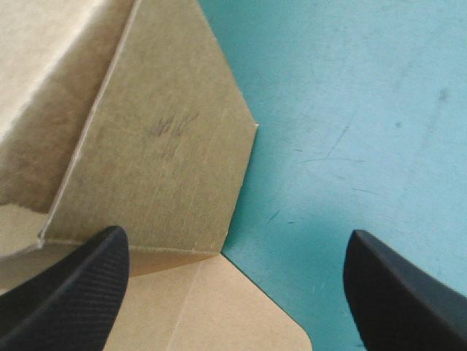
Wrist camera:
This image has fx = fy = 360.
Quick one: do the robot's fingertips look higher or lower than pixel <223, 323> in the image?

higher

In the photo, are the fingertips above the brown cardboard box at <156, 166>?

no

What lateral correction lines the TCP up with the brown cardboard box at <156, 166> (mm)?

32 to the left

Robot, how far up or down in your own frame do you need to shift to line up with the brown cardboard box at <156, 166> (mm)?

19 up

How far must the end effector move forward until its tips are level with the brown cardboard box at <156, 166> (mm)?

32

